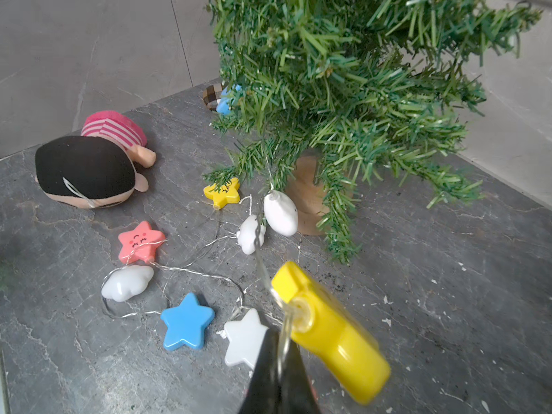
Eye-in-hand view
The spot at 14,118 — depth? (Unit: inches)

18.1

How far into the scene is the yellow star @ 326,329, counting from the camera? (Unit: inches)

3.5

What's the distance to the spot at 241,170 from the camera position? (Unit: inches)

9.9

Depth reading at the spot at 256,386? (Unit: inches)

2.5

From the camera, how far is the spot at 361,283? (Unit: inches)

11.9

